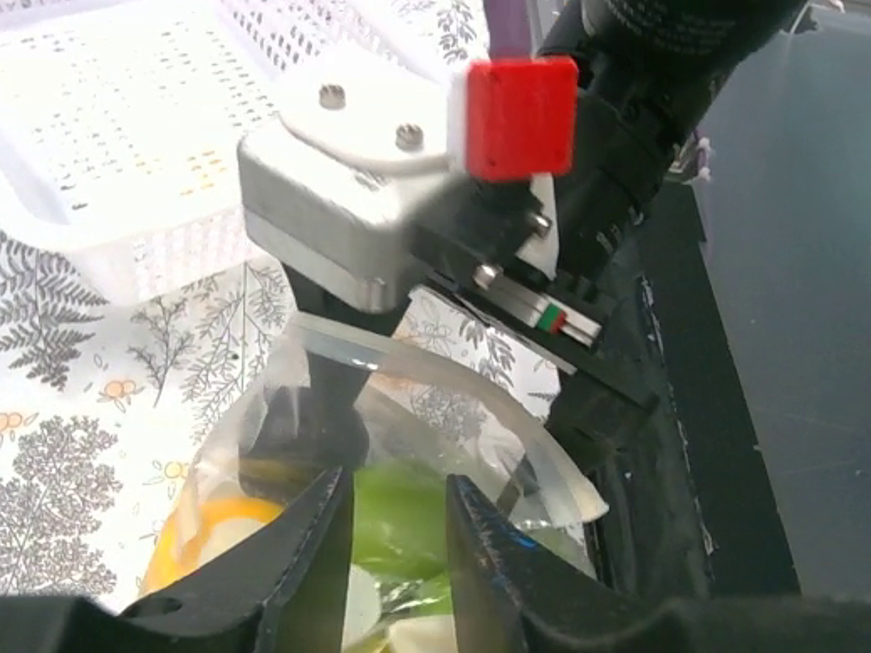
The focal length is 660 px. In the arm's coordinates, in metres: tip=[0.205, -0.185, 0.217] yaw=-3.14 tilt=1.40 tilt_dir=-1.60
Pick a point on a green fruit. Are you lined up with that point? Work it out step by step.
Green fruit: pixel (385, 539)
Going straight down, the gripper lands at: (358, 578)
Gap right in the image ~ 0.008 m
Gap up in the image ~ 0.014 m
Image right, in the arm's axes = (cos(yaw), sin(yaw)) = (cos(-3.14), sin(-3.14)) = (-1.000, -0.002)
Image up, in the arm's axes = (-sin(yaw), cos(yaw)) = (0.002, -1.000)
Move = gap right * image right + gap up * image up = 0.008 * (-1.000, -0.002) + 0.014 * (0.002, -1.000) = (-0.008, -0.014) m
Target = tip + move = (0.205, -0.185) + (-0.008, -0.014) = (0.197, -0.199) m
Length of the move = sqrt((-0.008)**2 + (-0.014)**2) = 0.016 m
Lined up (within 0.02 m)? 0.016 < 0.02, so yes
